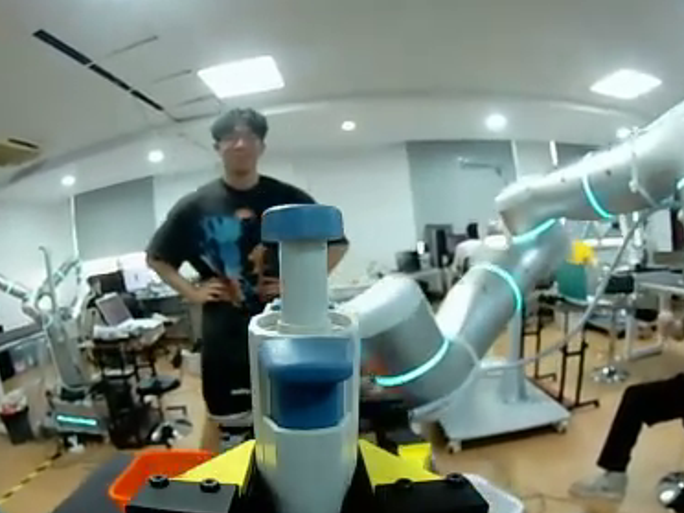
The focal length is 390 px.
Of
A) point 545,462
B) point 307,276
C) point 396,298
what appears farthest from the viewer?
point 545,462

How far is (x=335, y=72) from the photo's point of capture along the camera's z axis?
3.11 m

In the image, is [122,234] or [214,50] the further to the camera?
[122,234]

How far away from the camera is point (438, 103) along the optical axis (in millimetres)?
3803

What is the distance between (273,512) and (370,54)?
3189mm

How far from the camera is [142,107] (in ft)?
9.98

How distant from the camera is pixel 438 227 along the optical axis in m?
5.29

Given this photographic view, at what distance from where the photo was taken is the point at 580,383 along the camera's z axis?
210.4 centimetres

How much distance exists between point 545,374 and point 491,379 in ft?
2.00

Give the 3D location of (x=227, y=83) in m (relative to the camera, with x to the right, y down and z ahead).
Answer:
(-0.903, -1.446, 2.898)

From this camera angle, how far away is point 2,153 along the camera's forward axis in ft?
9.17

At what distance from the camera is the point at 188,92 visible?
2.99m

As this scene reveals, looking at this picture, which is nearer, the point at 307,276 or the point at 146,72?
the point at 307,276

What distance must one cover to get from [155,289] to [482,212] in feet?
15.84

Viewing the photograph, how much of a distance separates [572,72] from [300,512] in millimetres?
4036

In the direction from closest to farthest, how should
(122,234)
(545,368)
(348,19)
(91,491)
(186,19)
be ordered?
(91,491), (186,19), (348,19), (545,368), (122,234)

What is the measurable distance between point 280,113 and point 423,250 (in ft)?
9.11

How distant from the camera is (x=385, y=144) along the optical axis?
5360mm

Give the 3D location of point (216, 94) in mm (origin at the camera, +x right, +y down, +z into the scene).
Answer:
(-1080, -1472, 3152)

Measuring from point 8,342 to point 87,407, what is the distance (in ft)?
3.33

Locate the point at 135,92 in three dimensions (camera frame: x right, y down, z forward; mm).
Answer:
(-1648, -1404, 2696)

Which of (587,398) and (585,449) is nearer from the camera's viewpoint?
(585,449)

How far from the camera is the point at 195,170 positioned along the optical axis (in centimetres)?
530.7
